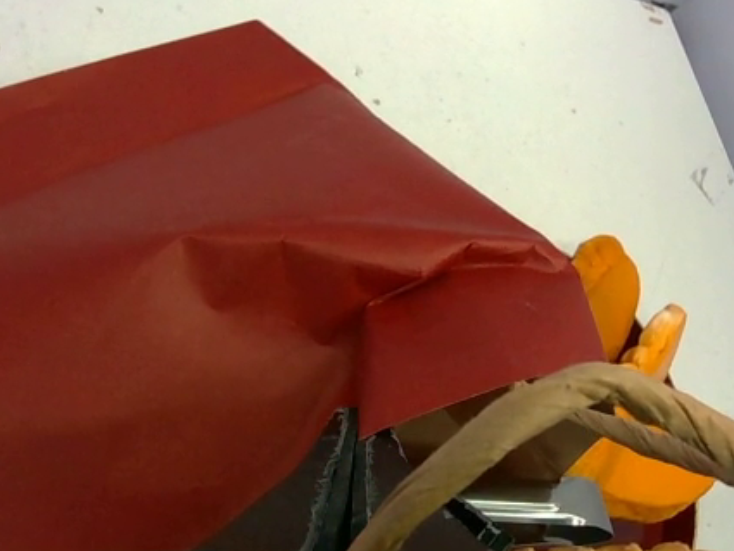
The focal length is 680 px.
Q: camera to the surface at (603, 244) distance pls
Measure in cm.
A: It's 49.6 cm away.
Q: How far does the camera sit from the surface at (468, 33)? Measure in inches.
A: Roughly 24.5 in.
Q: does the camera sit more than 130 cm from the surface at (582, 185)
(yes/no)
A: No.
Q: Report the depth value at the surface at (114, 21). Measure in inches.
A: Somewhere near 16.9 in.
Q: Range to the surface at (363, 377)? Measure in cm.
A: 14.8 cm.
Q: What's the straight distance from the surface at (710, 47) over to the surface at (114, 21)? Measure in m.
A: Roughly 0.779 m.
